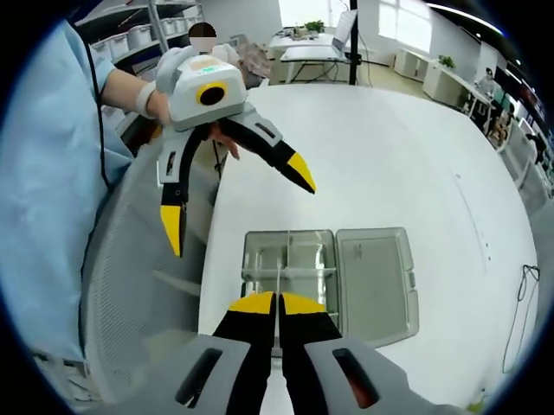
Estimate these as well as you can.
**depth check: the spot at pixel (215,221) beyond the spot at pixel (372,250)?**
yes

**depth check: the spot at pixel (383,246) beyond the spot at pixel (267,223)?**
no

**For the log: distance between the spot at pixel (383,246) and the box seen at (259,258)? Say it as you would aloud.**
eighteen centimetres

**Tell me how far into the scene the box seen at (259,258) sits, measured from the camera. Say it as you would aloud.**
twenty-six centimetres

**What's the distance from my viewpoint to the spot at pixel (371,224)? Say it as you would aloud.**
twenty-seven centimetres

**Is the spot at pixel (421,282) nearer than 40 centimetres to the camera or not?**
yes

**I'd like to know the distance between the spot at pixel (371,224) and the spot at pixel (372,250). Say it as you would aloud.**
six centimetres

**From the camera, how far is the spot at pixel (153,295)? Say it as you would aloud.**
twenty-two centimetres

